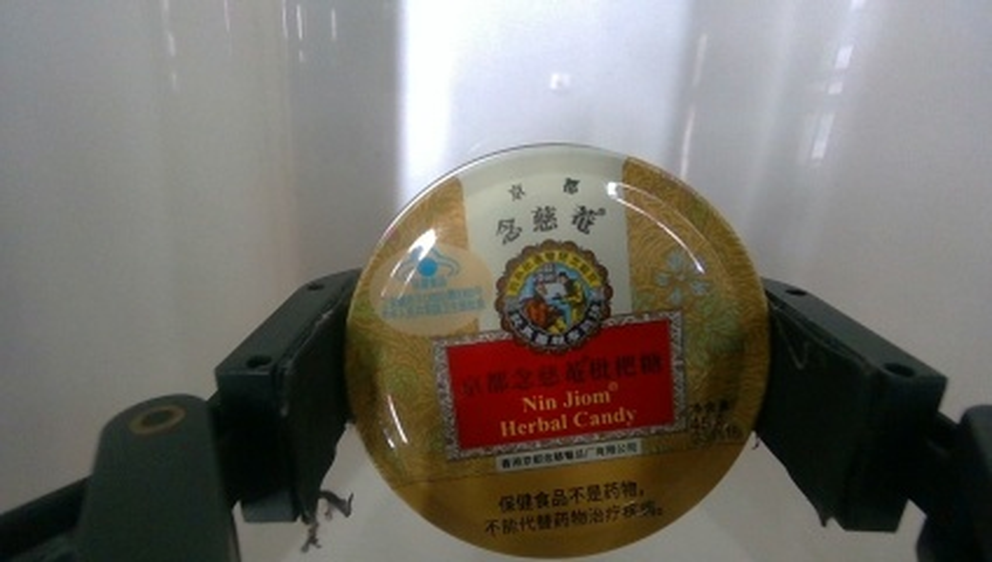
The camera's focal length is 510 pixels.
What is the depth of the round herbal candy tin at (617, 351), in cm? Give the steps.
Real span ≈ 6.8 cm
Endpoints: (347, 351), (768, 351)
Apparent span = 768 - 347 = 421 px
Distance = focal length · real span / apparent span = 510 · 6.8 / 421 = 8.2 cm
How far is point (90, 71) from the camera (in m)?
0.141
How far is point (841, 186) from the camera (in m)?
0.152
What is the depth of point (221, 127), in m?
0.146
